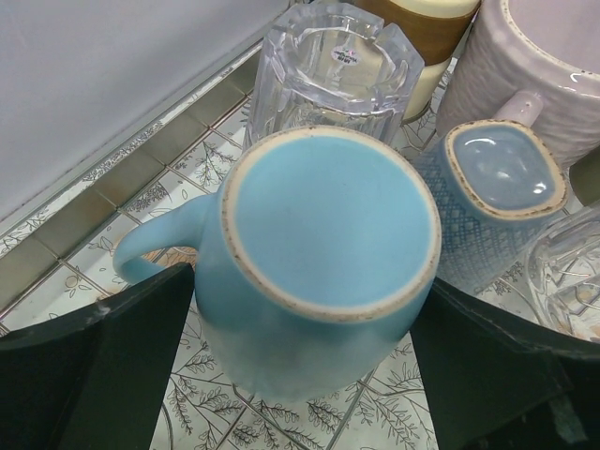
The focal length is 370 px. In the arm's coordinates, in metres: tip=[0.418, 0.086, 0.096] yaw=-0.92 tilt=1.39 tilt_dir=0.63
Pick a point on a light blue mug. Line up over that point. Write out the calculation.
Light blue mug: pixel (315, 239)
Going straight down, the gripper lands at: (293, 275)
Offset right in the picture: about 0.000 m
Offset up in the picture: about -0.012 m (as if seen from straight overhead; perspective puts the point's pixel above the landing spot)
Picture right, in the arm's axes = (cos(yaw), sin(yaw)) = (cos(-0.92), sin(-0.92)) = (0.606, -0.796)
Picture up, in the arm's axes = (-sin(yaw), cos(yaw)) = (0.796, 0.606)
Move = offset right * picture right + offset up * picture up = 0.000 * (0.606, -0.796) + (-0.012) * (0.796, 0.606) = (-0.010, -0.007) m
Target = tip + move = (0.418, 0.086) + (-0.010, -0.007) = (0.408, 0.079) m
Distance to move = sqrt((-0.010)^2 + (-0.007)^2) = 0.012 m
Lined up to begin with (within 0.02 m)? 0.012 < 0.02, so yes
